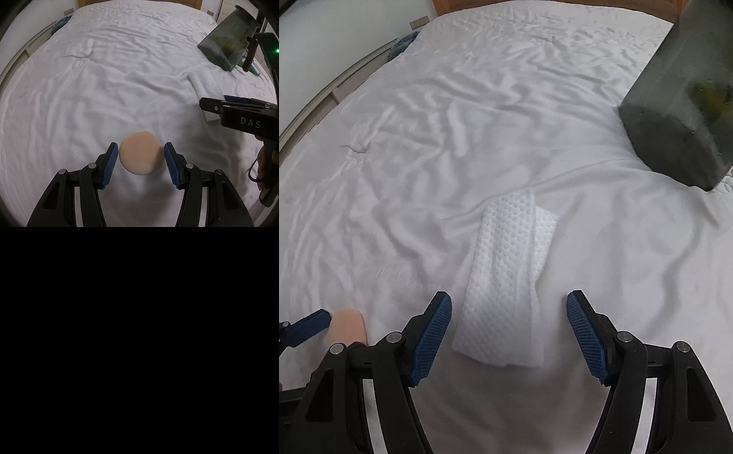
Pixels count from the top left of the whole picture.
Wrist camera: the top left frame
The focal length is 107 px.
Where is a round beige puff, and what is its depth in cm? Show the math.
Pixel: (141, 152)
Edge pixels: (123, 167), (159, 141)
Apparent size = √((159 - 123)² + (167 - 141)²) = 44 px
True size ≈ 5.2 cm
Distance = focal length × true size / apparent size = 107 × 5.2 / 44 = 12.6 cm
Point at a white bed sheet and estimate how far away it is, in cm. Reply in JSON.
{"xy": [104, 73], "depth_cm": 16.8}
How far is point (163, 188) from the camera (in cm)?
10.4
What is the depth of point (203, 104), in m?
0.126
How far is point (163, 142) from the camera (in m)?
0.127
